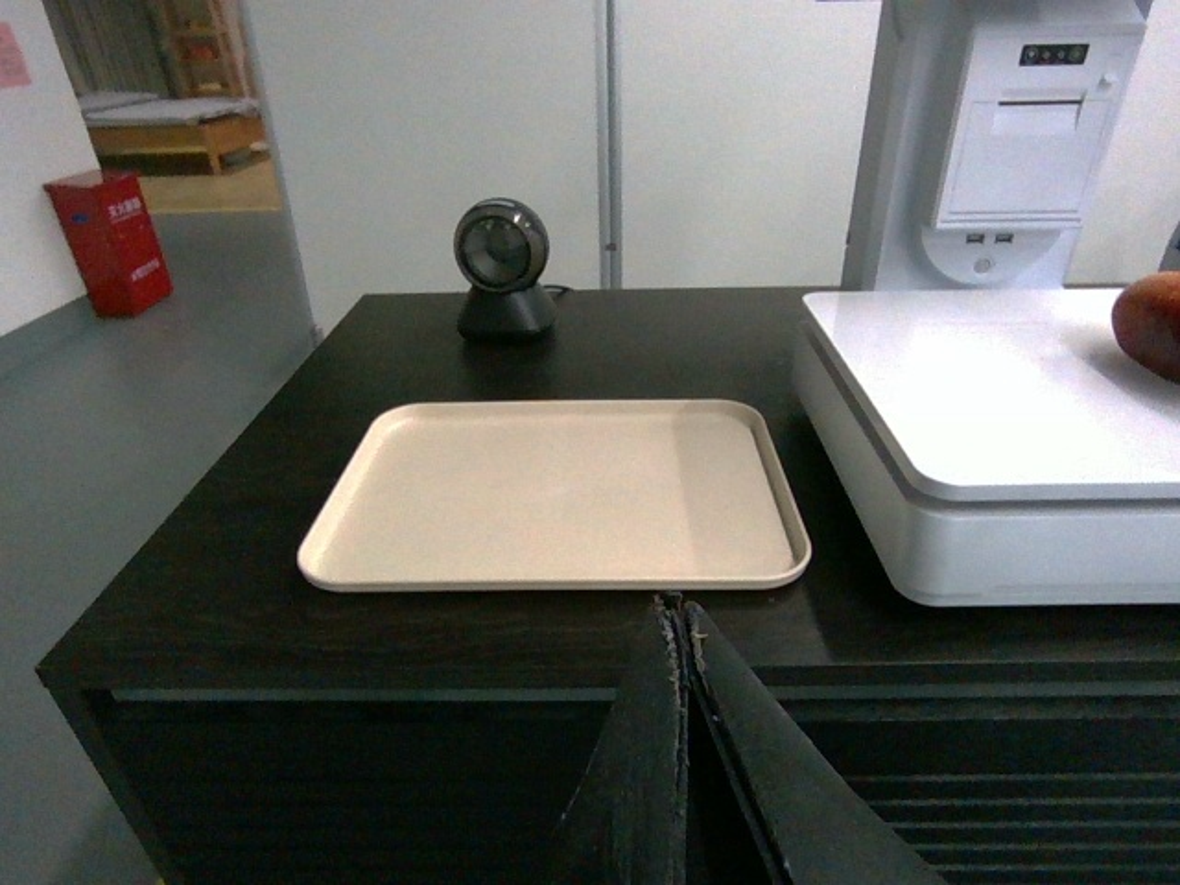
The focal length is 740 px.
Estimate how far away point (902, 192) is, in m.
0.624
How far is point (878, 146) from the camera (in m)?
0.635
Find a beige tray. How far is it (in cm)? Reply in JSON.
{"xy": [566, 493], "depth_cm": 51.0}
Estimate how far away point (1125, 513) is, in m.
0.357
